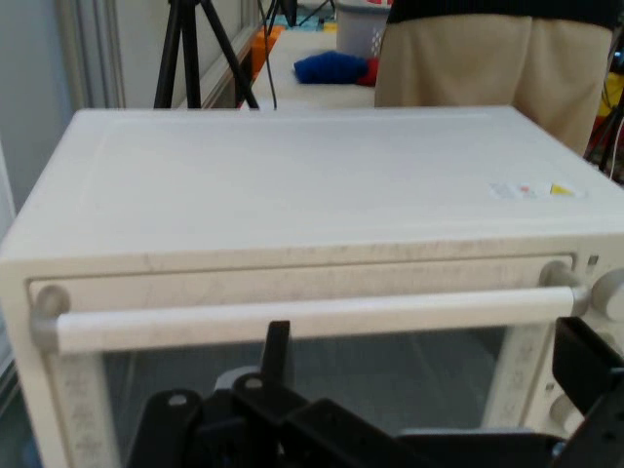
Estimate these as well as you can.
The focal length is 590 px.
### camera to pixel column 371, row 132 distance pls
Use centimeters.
63.7 centimeters

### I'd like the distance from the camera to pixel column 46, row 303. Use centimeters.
37.3 centimeters

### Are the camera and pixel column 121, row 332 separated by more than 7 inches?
yes

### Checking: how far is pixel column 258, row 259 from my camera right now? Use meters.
0.422 meters

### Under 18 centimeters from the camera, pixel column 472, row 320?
no

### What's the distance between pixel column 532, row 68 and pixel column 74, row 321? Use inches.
28.1 inches

